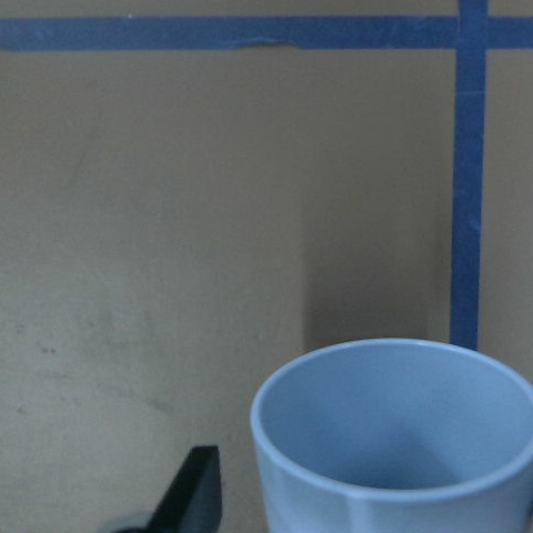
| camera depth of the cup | 7 in |
